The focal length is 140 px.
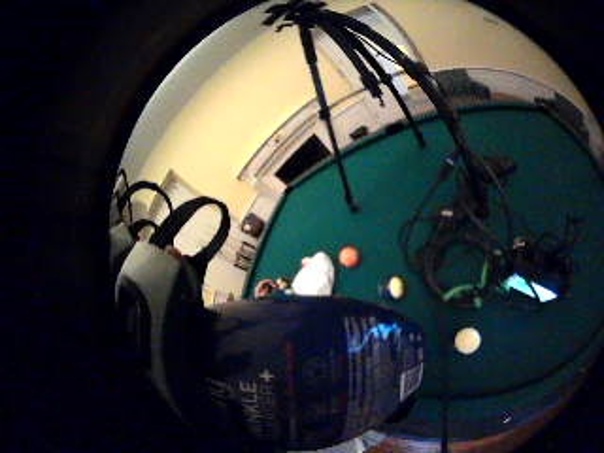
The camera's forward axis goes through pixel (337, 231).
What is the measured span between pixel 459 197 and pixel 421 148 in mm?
361

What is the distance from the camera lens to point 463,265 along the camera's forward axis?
0.256m

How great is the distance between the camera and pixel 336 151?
1.260 ft

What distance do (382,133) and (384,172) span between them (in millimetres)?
425

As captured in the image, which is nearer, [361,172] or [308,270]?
[308,270]

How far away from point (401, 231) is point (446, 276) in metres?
0.188

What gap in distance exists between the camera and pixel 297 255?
0.708 m

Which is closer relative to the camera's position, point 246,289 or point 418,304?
point 418,304

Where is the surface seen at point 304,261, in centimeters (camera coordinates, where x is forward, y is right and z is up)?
(57.5, -13.7, -12.4)

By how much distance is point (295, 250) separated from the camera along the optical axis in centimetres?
74.8

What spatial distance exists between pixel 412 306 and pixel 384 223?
27.8 centimetres

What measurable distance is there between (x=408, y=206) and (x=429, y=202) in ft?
0.231

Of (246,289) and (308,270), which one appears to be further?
(246,289)

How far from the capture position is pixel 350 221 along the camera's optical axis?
589mm

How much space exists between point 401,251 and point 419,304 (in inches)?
6.10

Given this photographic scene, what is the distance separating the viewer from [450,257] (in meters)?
0.287

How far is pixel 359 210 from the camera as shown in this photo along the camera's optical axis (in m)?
0.589

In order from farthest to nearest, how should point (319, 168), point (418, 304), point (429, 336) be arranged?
point (319, 168), point (418, 304), point (429, 336)

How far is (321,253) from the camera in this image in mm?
505

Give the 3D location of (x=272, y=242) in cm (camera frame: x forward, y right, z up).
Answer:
(102.0, -49.2, -8.4)

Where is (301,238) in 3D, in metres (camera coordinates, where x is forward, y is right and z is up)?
(0.771, -0.202, -0.040)

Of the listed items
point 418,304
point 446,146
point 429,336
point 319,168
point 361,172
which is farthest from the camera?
point 319,168

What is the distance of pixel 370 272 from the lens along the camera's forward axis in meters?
0.413
